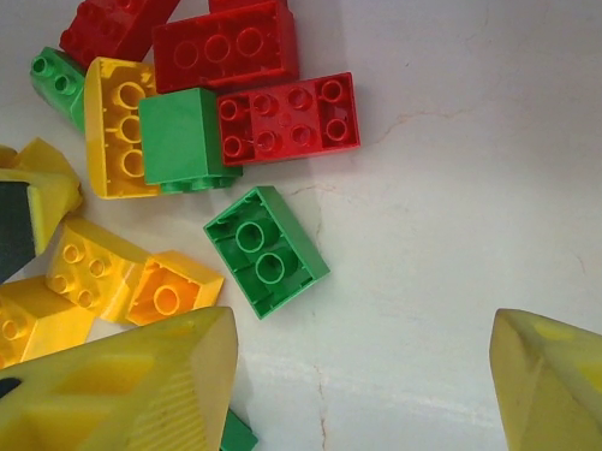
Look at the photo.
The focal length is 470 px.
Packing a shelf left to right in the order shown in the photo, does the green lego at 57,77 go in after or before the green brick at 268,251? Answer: Before
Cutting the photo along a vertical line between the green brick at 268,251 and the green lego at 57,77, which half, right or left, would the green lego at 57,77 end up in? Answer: Left
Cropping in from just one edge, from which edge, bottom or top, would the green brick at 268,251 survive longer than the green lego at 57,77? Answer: Top
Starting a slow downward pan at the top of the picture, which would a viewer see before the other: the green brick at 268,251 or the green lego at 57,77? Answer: The green lego
